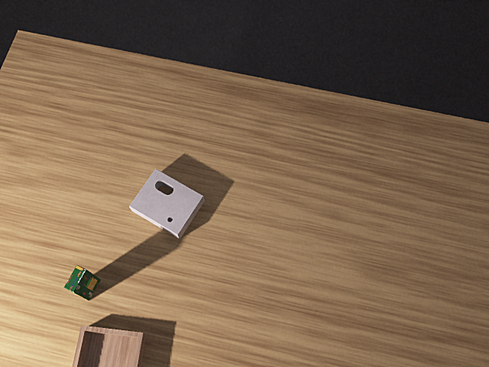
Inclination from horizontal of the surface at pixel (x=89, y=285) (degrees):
90
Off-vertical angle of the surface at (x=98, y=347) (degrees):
90
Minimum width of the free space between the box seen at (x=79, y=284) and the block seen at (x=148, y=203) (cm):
10.3
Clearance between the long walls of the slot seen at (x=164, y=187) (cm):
1.6
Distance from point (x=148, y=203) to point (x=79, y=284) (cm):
14.7
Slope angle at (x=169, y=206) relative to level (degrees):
0
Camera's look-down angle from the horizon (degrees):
70
